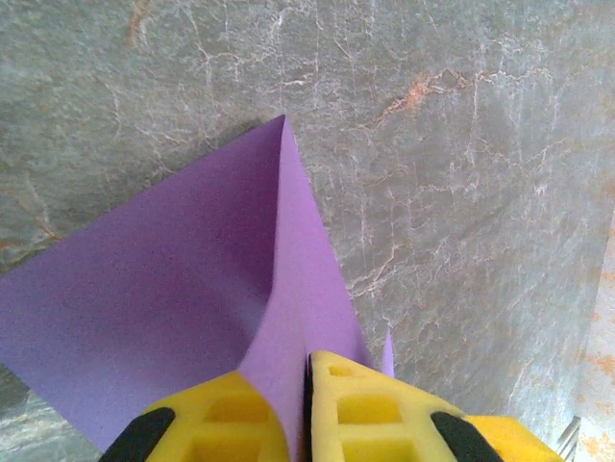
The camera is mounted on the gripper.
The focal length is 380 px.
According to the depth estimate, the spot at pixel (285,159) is 4.8in from the camera.
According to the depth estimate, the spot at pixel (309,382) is 3.1in from the camera.
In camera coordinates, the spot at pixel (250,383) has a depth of 2.9in.
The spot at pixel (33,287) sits 3.3in from the camera.
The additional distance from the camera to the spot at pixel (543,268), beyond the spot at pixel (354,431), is 11.7in.
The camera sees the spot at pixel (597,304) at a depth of 23.8in.
